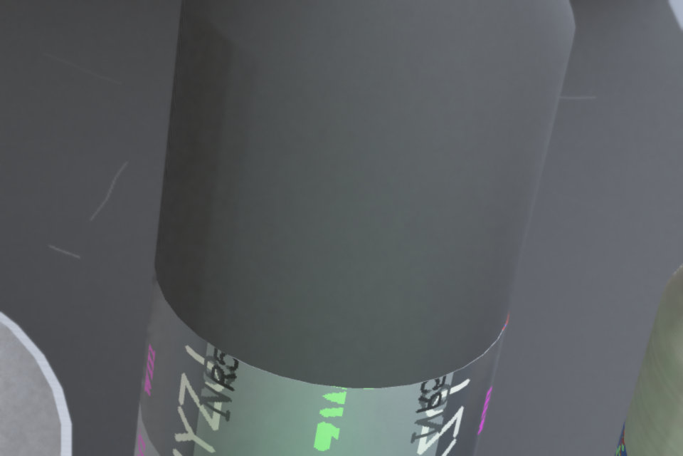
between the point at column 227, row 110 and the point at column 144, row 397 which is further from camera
the point at column 144, row 397
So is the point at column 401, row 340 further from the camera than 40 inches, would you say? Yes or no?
no
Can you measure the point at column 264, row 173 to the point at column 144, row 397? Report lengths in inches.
3.7 inches
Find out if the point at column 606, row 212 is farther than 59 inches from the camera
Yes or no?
no
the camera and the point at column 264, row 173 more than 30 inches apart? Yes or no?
no
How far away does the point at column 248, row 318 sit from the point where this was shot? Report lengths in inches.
16.7 inches
